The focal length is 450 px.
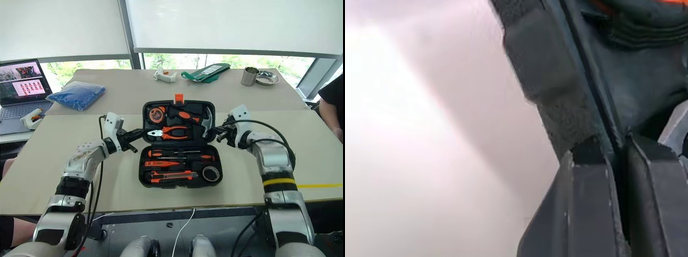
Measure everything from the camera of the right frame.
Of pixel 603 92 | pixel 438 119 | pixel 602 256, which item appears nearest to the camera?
pixel 602 256

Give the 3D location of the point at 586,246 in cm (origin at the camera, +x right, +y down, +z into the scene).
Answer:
(0.9, 1.5, 5.5)

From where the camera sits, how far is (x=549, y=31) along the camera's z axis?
0.079m

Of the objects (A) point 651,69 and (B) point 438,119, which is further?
(B) point 438,119

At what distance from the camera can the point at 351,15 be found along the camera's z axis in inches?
8.78

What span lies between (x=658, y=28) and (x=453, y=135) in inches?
4.04

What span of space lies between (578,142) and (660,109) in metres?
0.024

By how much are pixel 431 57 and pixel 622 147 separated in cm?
14.5

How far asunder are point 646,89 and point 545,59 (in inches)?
0.99

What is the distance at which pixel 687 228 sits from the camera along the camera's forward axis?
5.6 cm

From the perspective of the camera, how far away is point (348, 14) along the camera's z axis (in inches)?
8.80

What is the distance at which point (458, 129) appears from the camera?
0.584 ft

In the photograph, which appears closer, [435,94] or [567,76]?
[567,76]

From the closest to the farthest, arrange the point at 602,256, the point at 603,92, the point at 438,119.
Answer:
the point at 602,256, the point at 603,92, the point at 438,119

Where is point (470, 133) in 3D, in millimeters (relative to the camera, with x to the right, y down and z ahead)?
(-17, 2, 177)

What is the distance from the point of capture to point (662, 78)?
9.5cm

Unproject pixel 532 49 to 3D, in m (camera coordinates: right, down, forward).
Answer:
(0.003, -0.015, 0.083)

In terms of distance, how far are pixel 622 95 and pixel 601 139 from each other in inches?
0.63

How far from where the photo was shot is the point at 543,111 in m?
0.087

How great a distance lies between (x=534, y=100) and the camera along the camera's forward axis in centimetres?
8.7

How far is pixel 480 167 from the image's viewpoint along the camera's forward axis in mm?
165

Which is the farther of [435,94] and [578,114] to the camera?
[435,94]

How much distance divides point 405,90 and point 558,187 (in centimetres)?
13.4
